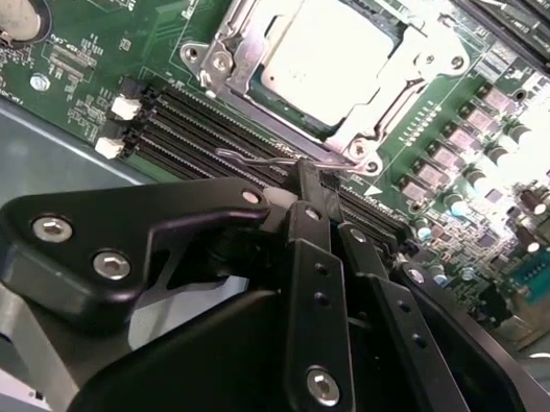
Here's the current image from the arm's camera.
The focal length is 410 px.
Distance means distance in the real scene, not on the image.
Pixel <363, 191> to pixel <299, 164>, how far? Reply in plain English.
That's roughly 0.058 meters.
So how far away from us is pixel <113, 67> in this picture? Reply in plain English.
Close to 0.177 meters.
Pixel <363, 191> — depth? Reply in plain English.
Looks like 0.200 meters.
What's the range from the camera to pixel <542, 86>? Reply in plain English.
Estimated at 0.170 meters.
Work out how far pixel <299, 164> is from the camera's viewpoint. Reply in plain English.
0.154 meters, roughly.
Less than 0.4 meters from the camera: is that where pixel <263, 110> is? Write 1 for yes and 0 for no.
1
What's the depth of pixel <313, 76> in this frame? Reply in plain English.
That's 0.166 meters.
